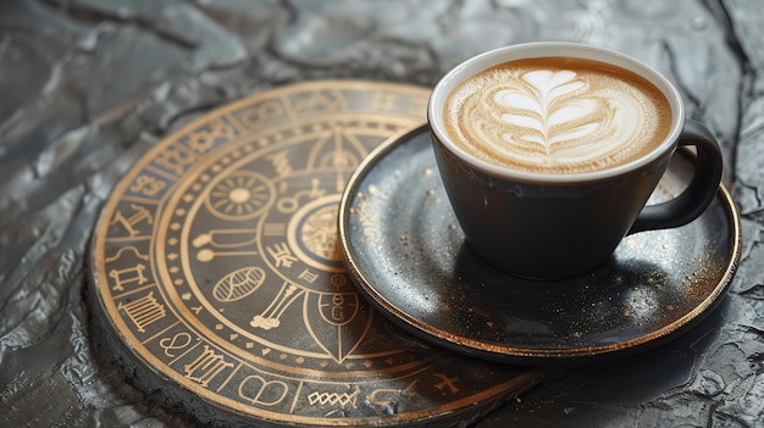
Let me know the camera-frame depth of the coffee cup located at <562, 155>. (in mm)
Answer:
476 mm
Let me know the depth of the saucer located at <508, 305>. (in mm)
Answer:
490 mm
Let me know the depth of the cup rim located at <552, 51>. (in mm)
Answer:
525 mm
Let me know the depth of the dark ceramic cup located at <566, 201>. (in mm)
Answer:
463 mm
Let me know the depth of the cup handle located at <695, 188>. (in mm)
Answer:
497 mm
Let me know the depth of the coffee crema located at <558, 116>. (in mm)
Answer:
496 mm
